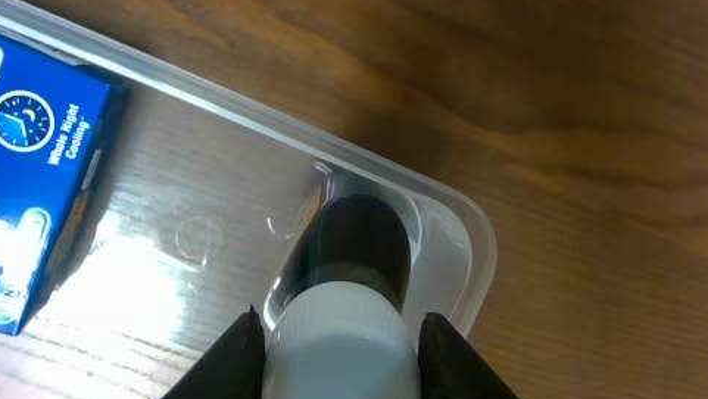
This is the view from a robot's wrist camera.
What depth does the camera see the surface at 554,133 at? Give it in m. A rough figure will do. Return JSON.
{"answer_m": 0.23}
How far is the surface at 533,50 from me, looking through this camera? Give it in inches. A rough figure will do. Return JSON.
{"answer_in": 9}
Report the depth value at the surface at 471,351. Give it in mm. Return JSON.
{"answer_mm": 79}
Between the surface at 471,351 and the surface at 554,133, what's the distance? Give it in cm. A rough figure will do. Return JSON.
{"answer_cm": 18}
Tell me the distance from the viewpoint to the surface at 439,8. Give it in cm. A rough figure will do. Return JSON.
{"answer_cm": 21}
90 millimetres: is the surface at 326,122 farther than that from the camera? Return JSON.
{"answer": true}
